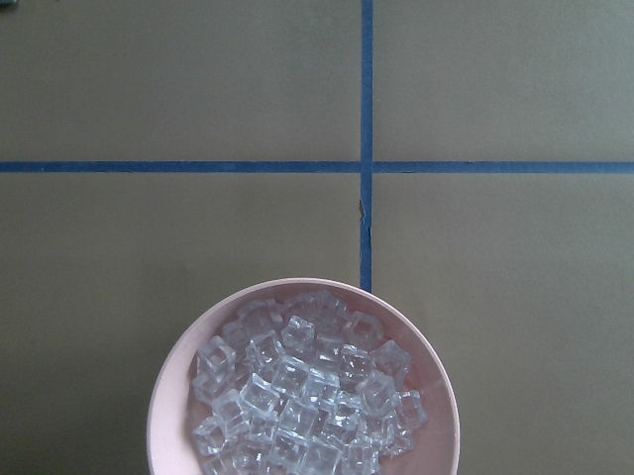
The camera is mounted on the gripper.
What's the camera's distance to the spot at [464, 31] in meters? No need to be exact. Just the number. 0.41
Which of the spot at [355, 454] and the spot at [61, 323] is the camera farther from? spot at [61, 323]
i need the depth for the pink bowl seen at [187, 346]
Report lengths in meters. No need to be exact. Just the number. 0.32
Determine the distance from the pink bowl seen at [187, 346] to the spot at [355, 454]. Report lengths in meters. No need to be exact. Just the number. 0.15
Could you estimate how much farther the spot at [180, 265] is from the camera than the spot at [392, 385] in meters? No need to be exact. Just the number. 0.07
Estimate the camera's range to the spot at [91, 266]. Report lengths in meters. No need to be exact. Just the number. 0.40
